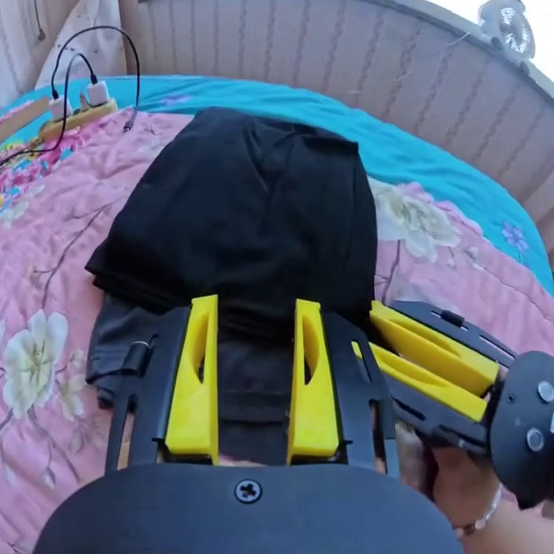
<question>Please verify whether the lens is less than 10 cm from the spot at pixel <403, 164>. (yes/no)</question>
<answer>No</answer>
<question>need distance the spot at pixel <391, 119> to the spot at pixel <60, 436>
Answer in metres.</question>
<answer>Roughly 1.158 m in a straight line.</answer>
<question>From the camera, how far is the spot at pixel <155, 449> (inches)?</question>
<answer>Approximately 2.2 in.</answer>
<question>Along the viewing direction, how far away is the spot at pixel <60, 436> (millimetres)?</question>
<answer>About 108 mm.</answer>
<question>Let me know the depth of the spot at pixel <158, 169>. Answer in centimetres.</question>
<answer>Approximately 20.6 cm.</answer>
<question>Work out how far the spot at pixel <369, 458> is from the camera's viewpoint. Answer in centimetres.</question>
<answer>Depth: 5.9 cm.</answer>
